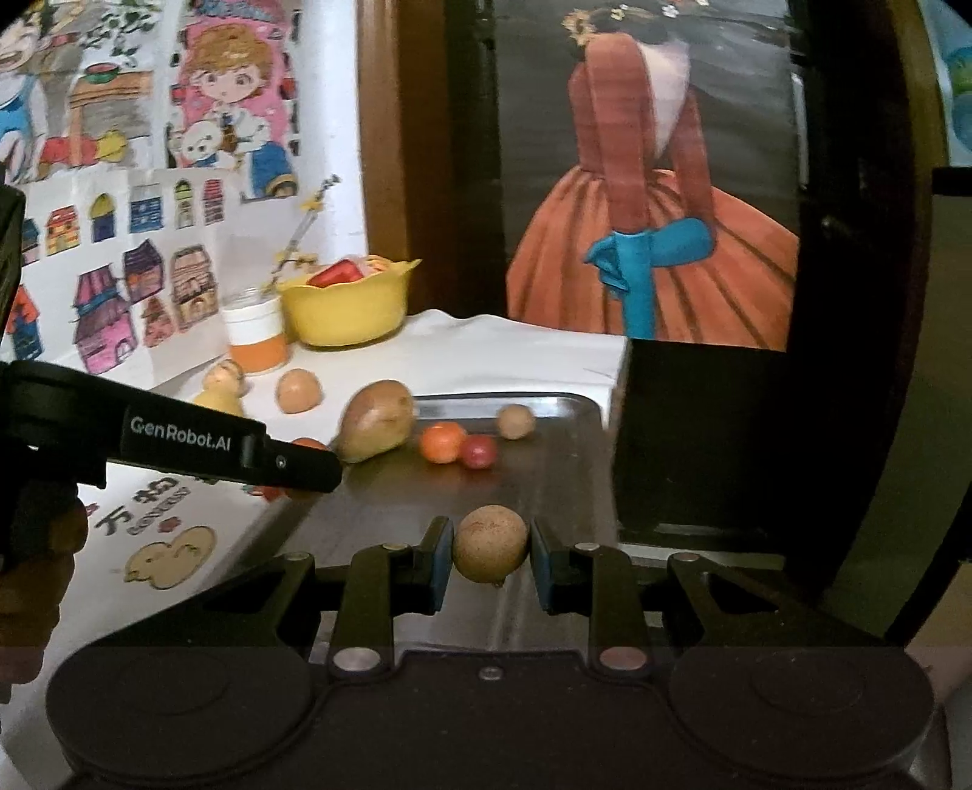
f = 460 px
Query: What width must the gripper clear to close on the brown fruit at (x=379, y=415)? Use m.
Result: 0.061 metres
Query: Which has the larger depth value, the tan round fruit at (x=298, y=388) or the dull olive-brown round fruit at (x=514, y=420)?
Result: The tan round fruit
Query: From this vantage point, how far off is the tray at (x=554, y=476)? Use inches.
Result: 11.5 inches
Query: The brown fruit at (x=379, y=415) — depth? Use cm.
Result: 32.0 centimetres
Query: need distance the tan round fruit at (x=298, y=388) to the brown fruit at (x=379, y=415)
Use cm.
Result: 14.5 centimetres
